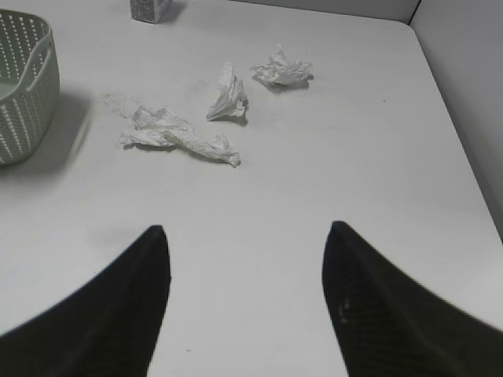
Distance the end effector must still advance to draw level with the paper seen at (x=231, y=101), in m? 0.344 metres ahead.
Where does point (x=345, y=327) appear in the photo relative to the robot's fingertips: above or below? Point (x=345, y=327) appears below the robot's fingertips in the photo.
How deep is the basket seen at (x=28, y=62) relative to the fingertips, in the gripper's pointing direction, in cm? 26.5 centimetres from the fingertips.
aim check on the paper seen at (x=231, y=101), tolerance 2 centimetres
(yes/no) no
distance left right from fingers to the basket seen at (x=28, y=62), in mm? From here, 193 millimetres to the left.
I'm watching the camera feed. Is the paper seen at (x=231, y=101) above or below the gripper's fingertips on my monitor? The paper seen at (x=231, y=101) appears above the gripper's fingertips in the shot.
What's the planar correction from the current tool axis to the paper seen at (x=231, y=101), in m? The gripper should go 0.015 metres to the left and 0.036 metres down.
